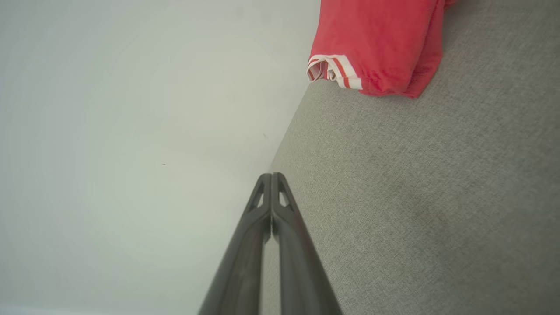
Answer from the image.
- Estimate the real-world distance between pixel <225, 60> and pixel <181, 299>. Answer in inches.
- About 36.8 inches.
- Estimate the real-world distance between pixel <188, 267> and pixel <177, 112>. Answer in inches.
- About 23.1 inches.
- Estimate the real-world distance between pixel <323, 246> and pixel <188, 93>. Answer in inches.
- About 19.5 inches.
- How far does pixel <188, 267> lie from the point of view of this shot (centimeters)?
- About 81.7 centimeters.
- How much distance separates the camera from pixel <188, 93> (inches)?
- About 21.2 inches.
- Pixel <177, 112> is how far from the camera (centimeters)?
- About 55.7 centimeters.
